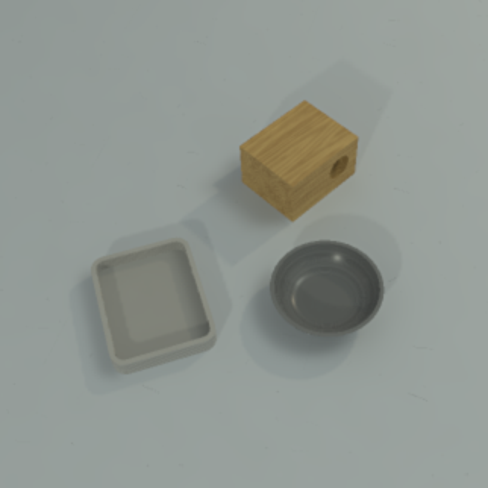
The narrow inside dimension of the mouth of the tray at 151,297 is 72 mm.
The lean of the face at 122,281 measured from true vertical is 90 deg.
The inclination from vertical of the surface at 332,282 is 88 deg.
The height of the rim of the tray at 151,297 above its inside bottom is 11 mm.
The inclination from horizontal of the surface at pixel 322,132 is 0 deg.
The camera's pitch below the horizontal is 54 deg.
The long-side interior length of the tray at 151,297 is 92 mm.
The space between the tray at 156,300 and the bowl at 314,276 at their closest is 46 mm.
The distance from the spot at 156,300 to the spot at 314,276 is 125 mm.
